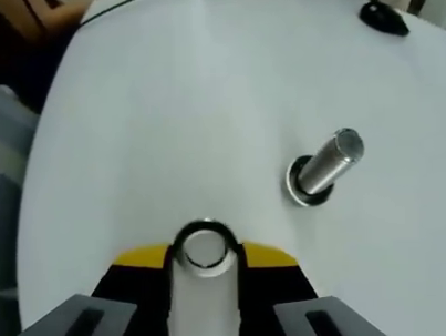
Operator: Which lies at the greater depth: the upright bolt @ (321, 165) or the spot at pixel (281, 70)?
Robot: The spot at pixel (281, 70).
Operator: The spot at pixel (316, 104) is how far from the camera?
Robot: 19.2 cm.
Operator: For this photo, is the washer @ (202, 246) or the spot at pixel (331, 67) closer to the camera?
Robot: The washer @ (202, 246).
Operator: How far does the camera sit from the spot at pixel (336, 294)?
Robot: 13.4 cm.
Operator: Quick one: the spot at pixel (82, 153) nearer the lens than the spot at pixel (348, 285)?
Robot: No.
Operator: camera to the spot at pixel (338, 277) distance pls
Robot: 13.9 cm.
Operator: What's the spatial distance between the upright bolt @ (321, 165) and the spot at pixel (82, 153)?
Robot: 17.3 cm.
